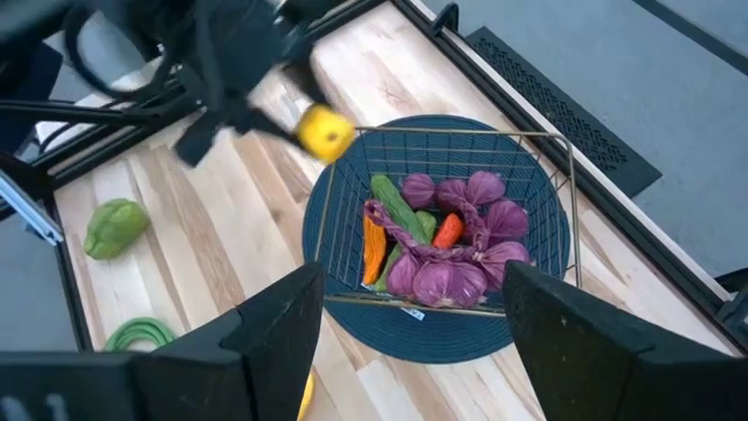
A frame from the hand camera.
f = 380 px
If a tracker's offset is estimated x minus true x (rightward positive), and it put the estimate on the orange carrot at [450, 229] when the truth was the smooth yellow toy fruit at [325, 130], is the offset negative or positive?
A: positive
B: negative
A
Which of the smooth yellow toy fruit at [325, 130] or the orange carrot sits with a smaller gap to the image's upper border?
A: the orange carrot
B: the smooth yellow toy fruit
B
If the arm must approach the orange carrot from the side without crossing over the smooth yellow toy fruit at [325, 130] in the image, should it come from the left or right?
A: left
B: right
B
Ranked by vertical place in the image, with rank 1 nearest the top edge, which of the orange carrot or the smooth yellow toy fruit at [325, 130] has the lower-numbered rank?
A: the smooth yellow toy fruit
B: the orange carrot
A
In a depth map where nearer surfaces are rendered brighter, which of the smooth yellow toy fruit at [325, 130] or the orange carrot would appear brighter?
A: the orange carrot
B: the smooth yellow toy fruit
B
